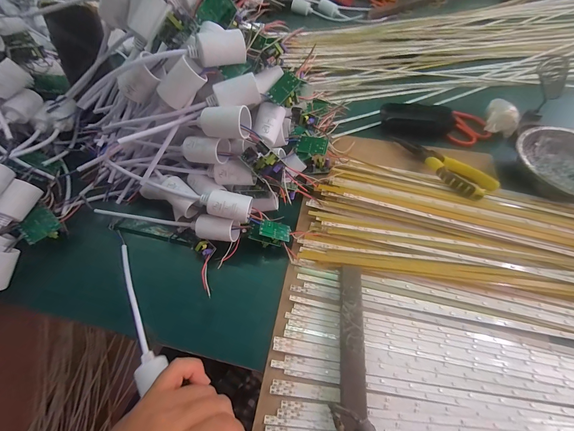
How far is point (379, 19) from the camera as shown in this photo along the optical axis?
62.3 cm

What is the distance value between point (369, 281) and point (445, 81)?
0.434 m

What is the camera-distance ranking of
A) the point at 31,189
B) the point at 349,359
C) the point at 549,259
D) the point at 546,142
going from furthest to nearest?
the point at 546,142 → the point at 31,189 → the point at 549,259 → the point at 349,359

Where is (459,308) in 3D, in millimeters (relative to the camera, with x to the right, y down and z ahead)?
(176, 95, 263)

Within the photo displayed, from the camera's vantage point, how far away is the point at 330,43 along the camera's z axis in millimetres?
561

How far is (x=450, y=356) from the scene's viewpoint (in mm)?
241

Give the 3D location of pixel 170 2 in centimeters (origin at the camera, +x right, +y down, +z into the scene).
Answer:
(-11.6, -21.3, 25.8)

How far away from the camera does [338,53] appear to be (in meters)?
0.544

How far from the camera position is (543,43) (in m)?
0.530

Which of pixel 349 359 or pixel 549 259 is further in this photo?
pixel 549 259

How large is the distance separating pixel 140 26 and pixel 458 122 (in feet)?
1.448

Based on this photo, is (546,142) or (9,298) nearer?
(9,298)

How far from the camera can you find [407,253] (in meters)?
0.287

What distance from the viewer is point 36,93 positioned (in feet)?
1.151

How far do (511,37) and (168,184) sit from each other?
30.12 inches

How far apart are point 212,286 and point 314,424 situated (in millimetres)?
158

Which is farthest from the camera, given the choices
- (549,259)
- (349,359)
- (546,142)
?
(546,142)

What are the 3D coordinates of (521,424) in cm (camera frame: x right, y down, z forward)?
(19.3, 17.2, 21.2)

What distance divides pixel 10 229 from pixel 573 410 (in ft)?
1.945

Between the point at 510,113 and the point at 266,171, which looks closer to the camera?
the point at 266,171

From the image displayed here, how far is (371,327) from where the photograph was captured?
10.12 inches

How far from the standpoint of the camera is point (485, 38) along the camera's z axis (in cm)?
55.8

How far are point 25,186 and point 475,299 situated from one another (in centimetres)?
53.1
